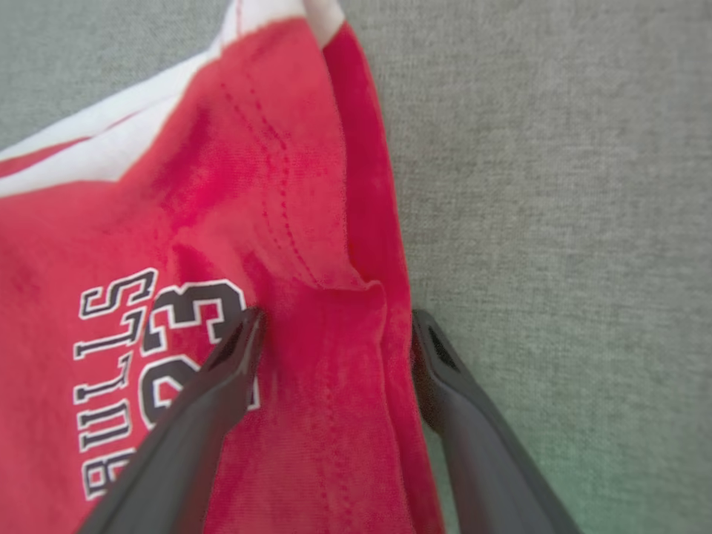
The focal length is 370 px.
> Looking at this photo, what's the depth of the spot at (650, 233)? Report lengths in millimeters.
82mm
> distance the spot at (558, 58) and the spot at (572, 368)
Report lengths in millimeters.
73mm
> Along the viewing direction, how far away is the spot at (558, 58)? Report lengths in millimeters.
90mm
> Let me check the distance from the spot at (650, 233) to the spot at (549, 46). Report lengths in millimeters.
50mm
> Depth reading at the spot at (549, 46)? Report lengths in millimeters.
91mm
